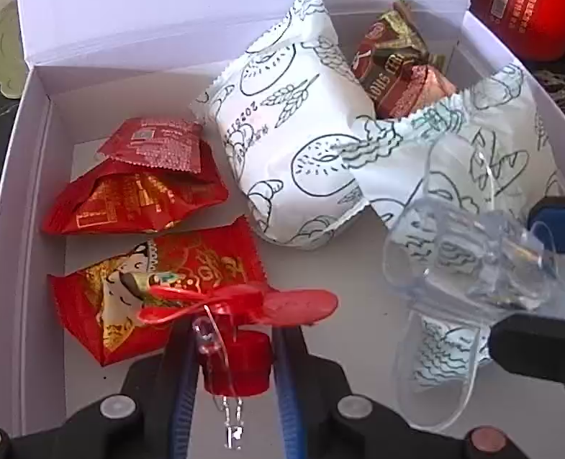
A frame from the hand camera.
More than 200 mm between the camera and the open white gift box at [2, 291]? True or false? false
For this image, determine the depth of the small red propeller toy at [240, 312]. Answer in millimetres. 107 mm
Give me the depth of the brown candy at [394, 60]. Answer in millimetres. 170 mm
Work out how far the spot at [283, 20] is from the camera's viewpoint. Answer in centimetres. 18.3 cm
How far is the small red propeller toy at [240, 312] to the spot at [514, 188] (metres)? 0.088 m
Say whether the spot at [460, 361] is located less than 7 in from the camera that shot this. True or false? true
